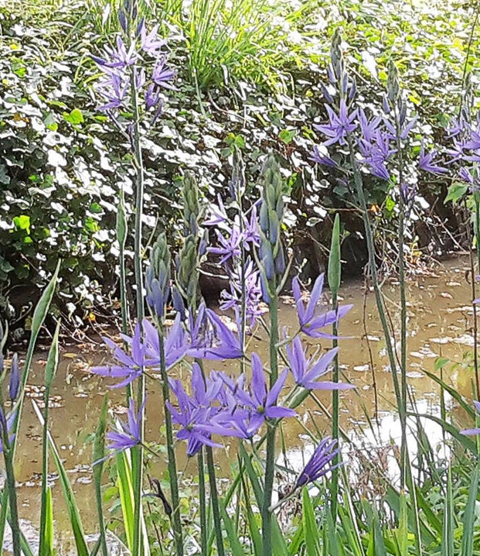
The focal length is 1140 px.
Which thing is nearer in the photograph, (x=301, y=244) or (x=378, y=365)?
(x=378, y=365)

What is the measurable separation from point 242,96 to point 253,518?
4.77 metres

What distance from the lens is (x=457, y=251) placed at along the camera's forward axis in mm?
7351

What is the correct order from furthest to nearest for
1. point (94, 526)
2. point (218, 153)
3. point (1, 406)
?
point (218, 153) > point (94, 526) > point (1, 406)

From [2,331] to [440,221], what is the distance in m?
6.32

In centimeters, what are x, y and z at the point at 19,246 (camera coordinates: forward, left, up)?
(534, 101, 15)

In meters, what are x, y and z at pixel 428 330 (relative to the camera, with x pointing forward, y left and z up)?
(5.84, -0.97, -0.27)

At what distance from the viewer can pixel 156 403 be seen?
479 centimetres

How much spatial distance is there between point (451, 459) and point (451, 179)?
2894mm

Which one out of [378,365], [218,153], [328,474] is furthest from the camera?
[218,153]

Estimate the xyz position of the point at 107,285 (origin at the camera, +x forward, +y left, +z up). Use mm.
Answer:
(5912, 675, -35)

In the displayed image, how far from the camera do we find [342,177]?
6.53m

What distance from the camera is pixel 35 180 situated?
5381 mm

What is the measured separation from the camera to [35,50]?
20.0 ft

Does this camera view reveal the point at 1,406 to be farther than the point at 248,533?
No

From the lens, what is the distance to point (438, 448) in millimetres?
3786

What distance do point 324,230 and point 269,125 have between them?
78 cm

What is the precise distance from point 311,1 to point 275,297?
7060mm

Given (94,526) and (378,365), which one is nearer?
(94,526)

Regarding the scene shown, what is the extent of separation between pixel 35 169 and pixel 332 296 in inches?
159

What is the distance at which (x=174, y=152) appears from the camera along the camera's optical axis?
5783 mm

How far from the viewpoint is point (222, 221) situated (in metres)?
2.04

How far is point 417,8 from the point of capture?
27.4 feet
